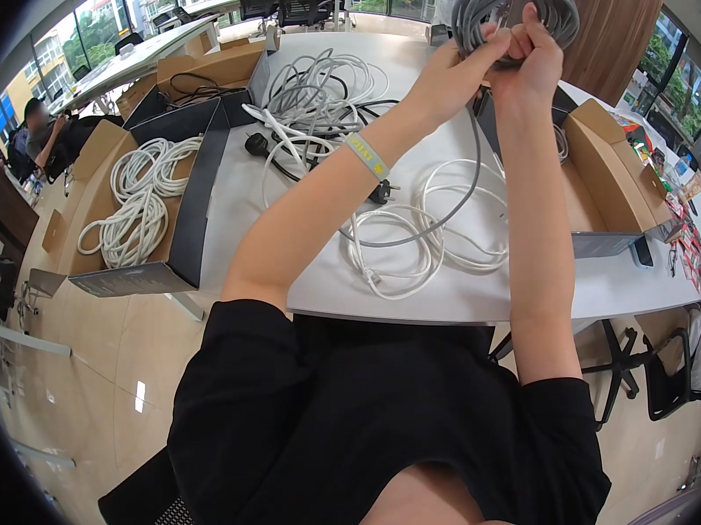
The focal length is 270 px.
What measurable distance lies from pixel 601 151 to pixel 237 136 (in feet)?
2.402

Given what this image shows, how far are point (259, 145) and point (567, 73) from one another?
75.16 inches

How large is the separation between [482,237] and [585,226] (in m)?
0.223

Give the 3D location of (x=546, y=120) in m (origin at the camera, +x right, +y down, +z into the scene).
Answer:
(0.164, -0.118, 0.158)

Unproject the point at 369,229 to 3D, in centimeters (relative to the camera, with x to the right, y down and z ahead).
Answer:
(2.4, -4.2, 34.2)

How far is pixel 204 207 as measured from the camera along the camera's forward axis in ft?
1.142

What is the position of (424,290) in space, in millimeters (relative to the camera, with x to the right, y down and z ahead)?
(88, 34, 313)

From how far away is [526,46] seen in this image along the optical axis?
0.138m

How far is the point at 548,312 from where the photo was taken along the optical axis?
217mm

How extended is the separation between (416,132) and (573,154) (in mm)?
482

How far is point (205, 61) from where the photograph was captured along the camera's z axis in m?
0.585

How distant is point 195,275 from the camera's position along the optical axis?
30.3 cm

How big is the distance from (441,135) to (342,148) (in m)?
0.277

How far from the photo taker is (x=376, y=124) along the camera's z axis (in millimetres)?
194

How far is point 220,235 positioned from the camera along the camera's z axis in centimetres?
33.4

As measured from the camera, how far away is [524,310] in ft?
0.792

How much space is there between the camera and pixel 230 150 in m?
0.413
